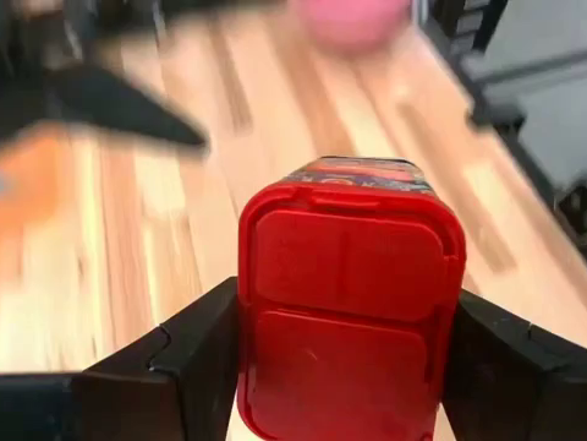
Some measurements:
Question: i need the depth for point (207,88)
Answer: 0.475 m

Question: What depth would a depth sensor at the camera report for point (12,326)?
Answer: 0.341 m

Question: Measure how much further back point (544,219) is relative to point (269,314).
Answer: 0.273 m

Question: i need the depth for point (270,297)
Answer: 0.087 m

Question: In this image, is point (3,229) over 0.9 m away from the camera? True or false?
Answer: false

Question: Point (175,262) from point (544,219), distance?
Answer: 0.342 m

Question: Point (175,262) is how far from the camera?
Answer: 0.363 m

